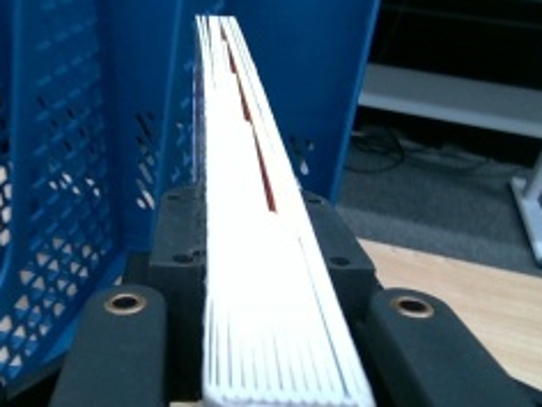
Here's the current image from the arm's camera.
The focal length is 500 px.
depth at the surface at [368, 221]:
1.59 m
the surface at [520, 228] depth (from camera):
1.66 m
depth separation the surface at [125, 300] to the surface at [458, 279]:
0.38 m
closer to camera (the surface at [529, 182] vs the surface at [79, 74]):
the surface at [79, 74]
